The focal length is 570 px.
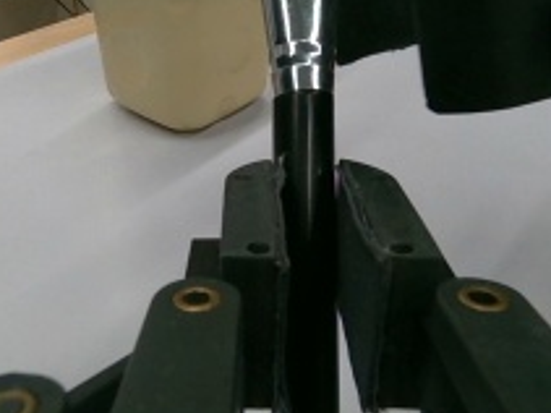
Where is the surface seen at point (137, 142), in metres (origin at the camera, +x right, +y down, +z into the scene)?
(-0.080, -0.037, 0.320)

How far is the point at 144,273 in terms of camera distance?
0.24 meters

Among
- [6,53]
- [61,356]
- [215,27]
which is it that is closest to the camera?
[61,356]

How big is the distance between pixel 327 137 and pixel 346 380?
0.430 ft

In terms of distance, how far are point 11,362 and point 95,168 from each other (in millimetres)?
123

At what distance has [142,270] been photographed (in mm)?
241

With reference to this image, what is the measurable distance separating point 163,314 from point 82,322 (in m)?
0.17

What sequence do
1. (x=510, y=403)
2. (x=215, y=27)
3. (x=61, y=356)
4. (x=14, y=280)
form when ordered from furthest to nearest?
(x=215, y=27)
(x=14, y=280)
(x=61, y=356)
(x=510, y=403)

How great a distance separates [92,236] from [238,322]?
208 mm

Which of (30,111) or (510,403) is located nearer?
(510,403)

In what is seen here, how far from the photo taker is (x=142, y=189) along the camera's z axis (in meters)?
0.29

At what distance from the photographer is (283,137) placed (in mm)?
93

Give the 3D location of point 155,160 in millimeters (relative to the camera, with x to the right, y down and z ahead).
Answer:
(-66, -25, 306)

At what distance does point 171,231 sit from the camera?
261 mm

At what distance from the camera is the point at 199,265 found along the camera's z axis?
0.279 ft

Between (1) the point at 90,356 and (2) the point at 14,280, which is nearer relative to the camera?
(1) the point at 90,356

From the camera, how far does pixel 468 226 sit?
0.27 meters

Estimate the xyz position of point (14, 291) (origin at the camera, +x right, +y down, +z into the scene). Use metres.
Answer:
(-0.107, 0.035, 0.229)

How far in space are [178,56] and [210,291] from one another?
0.24 m

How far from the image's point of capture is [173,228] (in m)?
0.26

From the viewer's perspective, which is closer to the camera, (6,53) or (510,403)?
(510,403)

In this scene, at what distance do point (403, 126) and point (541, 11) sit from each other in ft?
0.84

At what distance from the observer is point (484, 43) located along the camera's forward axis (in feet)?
0.28
